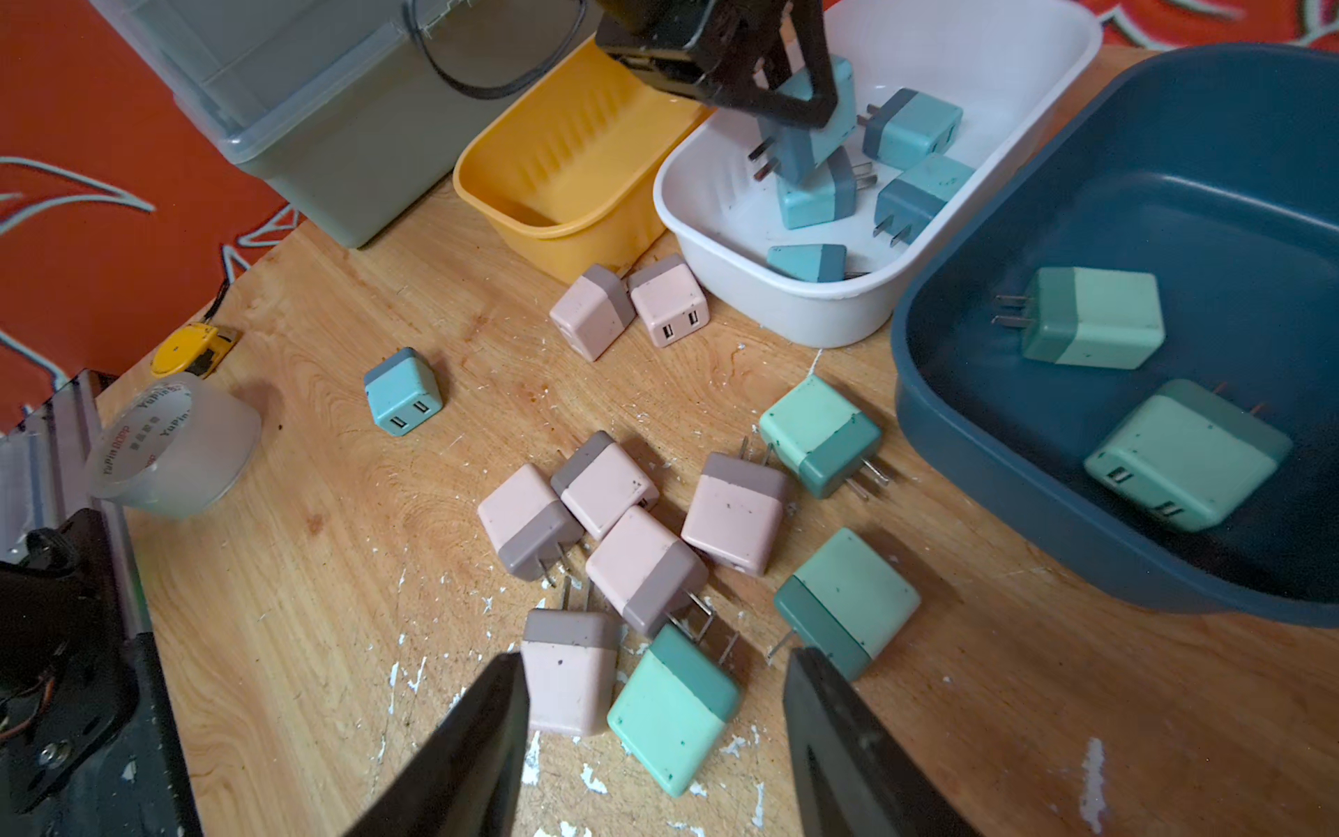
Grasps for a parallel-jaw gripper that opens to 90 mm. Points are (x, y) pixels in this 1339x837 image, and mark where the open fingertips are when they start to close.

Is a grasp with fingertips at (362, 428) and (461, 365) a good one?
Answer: Yes

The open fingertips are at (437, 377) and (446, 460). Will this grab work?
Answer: No

